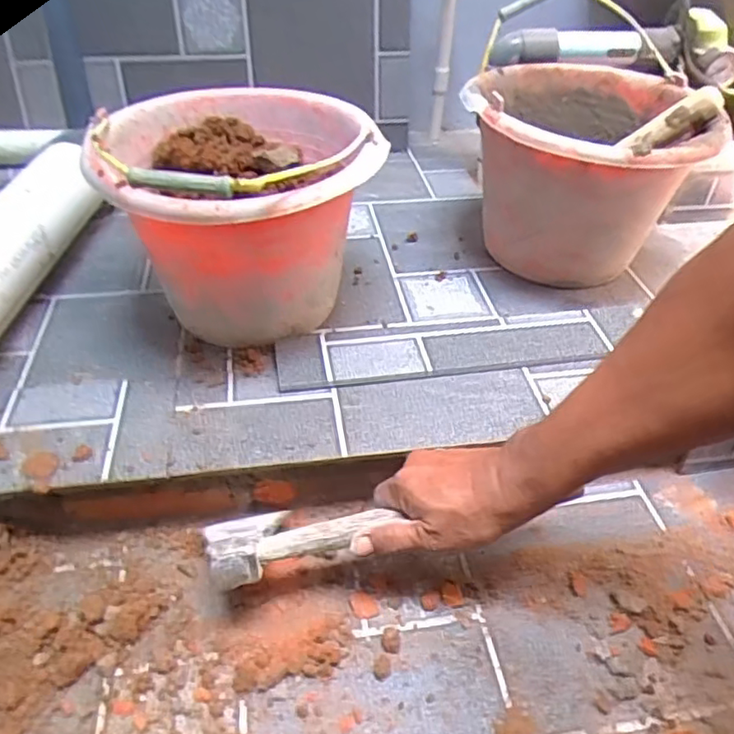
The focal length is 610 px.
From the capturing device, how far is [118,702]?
1.520 feet

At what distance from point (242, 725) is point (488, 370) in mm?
383

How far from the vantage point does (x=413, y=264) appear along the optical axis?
78.4 cm

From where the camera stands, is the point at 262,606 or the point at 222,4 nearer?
the point at 262,606

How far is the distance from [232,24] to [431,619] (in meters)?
0.89

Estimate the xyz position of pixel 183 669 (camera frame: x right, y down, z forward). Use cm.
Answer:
(-14.4, 23.9, 48.2)

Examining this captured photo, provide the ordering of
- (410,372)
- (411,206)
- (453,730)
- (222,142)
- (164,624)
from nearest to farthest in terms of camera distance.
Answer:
(453,730)
(164,624)
(410,372)
(222,142)
(411,206)

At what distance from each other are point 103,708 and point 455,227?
688 mm

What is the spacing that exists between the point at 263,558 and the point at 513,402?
0.28 m

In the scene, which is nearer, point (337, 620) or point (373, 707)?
point (373, 707)

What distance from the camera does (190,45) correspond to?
929mm

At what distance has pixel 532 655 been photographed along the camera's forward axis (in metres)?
0.49

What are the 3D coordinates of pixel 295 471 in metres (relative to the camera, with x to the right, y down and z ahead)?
(-0.064, 0.094, 0.552)

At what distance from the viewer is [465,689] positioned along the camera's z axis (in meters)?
0.47

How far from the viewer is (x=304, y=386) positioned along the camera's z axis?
59.9cm

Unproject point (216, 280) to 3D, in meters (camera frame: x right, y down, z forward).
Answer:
(-0.139, -0.080, 0.562)

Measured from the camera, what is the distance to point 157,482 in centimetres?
53.3

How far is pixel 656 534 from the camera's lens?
58.2 cm

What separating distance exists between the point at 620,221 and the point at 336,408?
14.64 inches

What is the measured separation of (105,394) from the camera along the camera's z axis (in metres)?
0.59

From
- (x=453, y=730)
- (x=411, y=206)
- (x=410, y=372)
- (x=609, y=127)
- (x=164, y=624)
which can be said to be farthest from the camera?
(x=411, y=206)

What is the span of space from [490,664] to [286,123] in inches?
23.89
